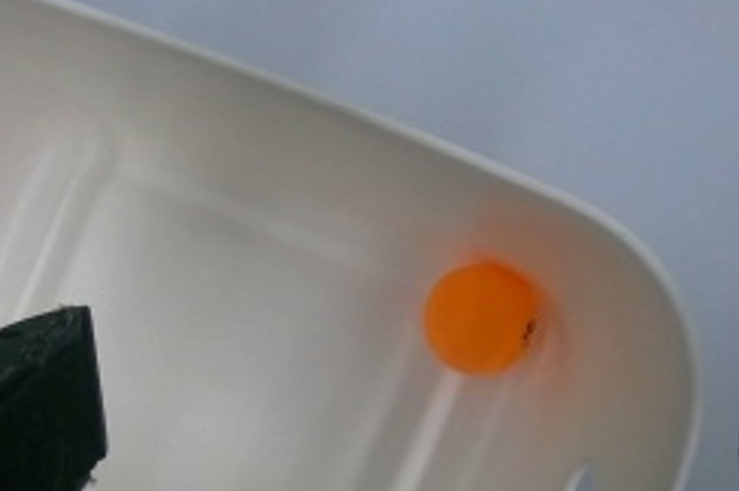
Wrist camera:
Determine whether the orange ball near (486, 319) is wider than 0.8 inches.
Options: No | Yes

Yes

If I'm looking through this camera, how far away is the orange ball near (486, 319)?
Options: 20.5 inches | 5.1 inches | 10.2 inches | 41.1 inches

10.2 inches

